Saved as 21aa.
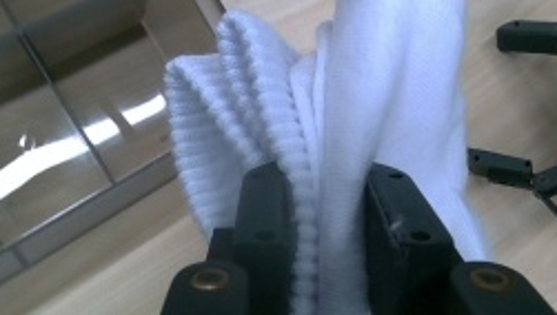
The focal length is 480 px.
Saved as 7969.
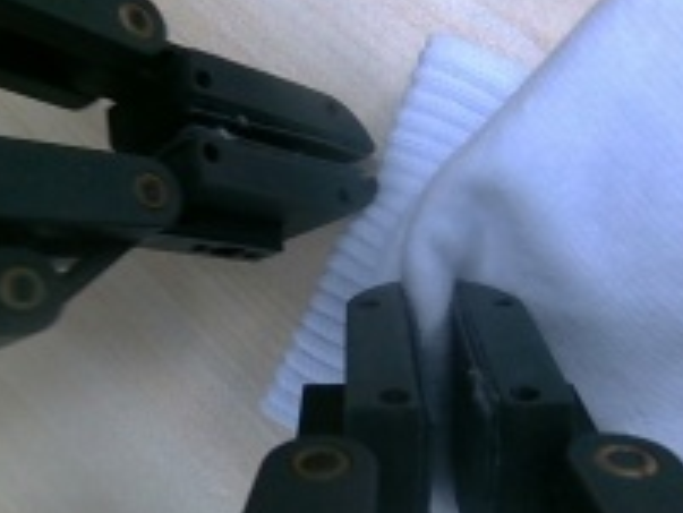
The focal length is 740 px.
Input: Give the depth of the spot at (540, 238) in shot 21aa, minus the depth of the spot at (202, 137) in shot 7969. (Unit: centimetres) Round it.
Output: 20 centimetres
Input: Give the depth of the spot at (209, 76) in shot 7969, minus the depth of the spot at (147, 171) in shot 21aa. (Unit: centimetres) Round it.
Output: -6 centimetres
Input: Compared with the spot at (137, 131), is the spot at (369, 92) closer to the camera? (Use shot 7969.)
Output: no
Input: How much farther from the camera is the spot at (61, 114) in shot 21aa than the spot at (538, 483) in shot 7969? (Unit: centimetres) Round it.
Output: 17 centimetres
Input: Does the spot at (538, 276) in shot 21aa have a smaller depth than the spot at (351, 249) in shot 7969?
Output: no
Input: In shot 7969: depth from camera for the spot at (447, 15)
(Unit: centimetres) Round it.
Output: 14 centimetres
